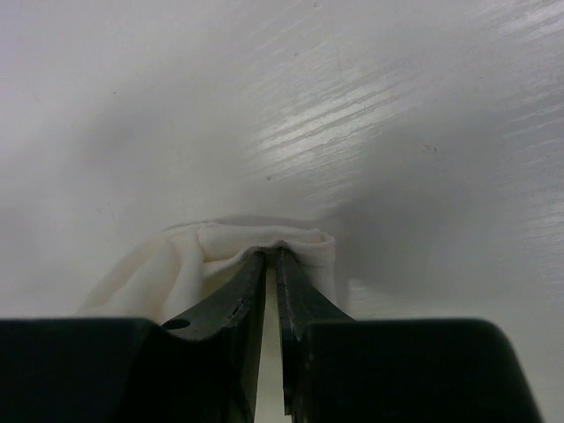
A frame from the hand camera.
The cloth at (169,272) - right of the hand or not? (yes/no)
No
